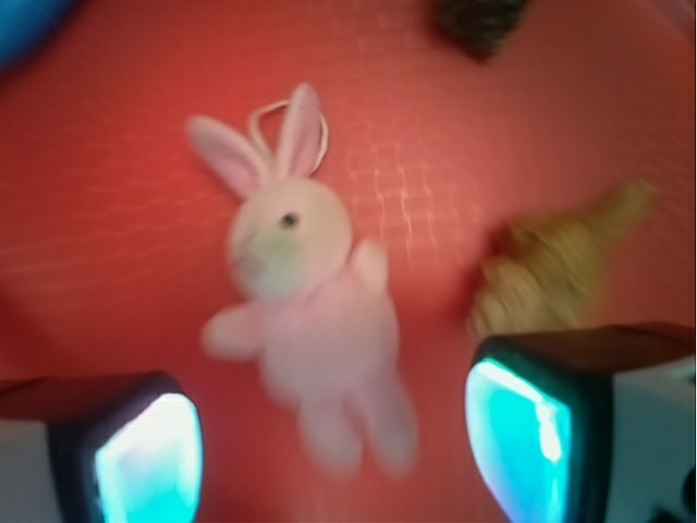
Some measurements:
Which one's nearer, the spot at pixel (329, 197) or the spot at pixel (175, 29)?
The spot at pixel (329, 197)

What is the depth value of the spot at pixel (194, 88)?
About 0.120 m

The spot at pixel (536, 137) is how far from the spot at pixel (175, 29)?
About 0.129 m

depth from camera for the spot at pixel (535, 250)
About 0.097 m

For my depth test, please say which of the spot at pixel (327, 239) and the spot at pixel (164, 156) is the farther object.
The spot at pixel (164, 156)

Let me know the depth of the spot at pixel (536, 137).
About 0.116 m

